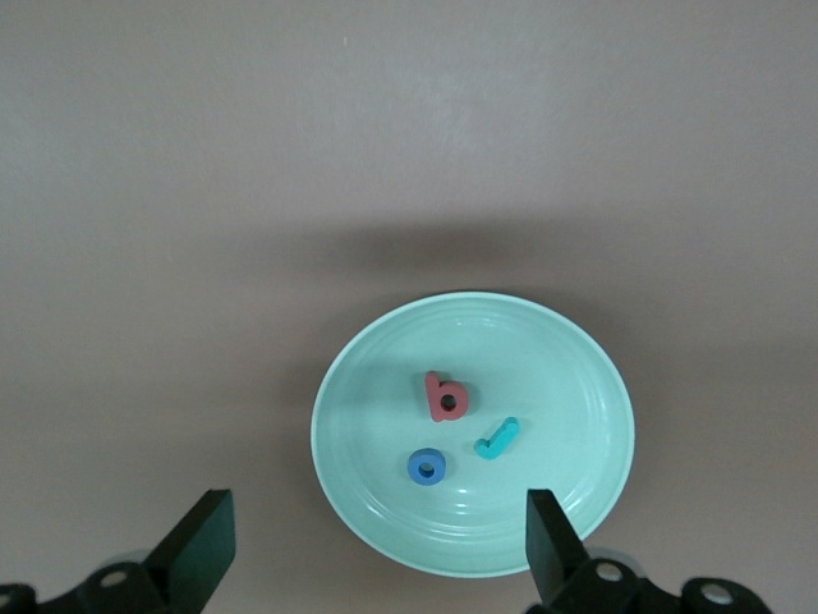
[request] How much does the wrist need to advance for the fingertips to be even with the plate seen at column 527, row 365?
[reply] Roughly 5.7 in.
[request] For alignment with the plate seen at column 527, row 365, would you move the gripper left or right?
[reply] My answer: right.
